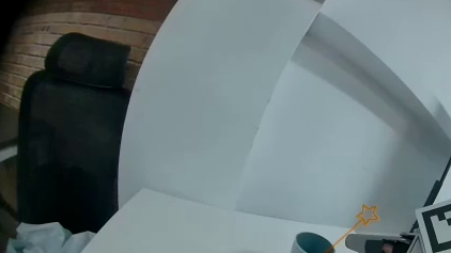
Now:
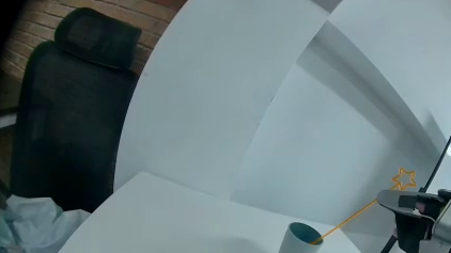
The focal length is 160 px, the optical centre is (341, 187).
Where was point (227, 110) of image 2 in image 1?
[222, 117]
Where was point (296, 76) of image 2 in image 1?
[293, 74]
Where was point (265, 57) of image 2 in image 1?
[256, 56]
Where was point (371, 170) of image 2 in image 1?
[381, 165]
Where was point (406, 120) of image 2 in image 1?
[414, 110]
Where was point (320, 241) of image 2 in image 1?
[330, 252]
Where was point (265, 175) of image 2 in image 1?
[271, 180]
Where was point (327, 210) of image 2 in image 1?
[338, 211]
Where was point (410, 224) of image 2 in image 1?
moved
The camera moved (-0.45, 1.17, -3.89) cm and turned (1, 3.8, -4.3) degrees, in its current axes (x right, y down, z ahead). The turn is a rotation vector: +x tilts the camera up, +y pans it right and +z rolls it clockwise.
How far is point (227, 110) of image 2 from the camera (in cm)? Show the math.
In image 1: (222, 117)
Lens distortion: too large to triangulate
Depth by eye ~ 38.0 cm
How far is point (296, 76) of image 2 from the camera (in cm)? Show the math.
In image 1: (293, 74)
Lens distortion: too large to triangulate
Depth by eye ~ 58.2 cm
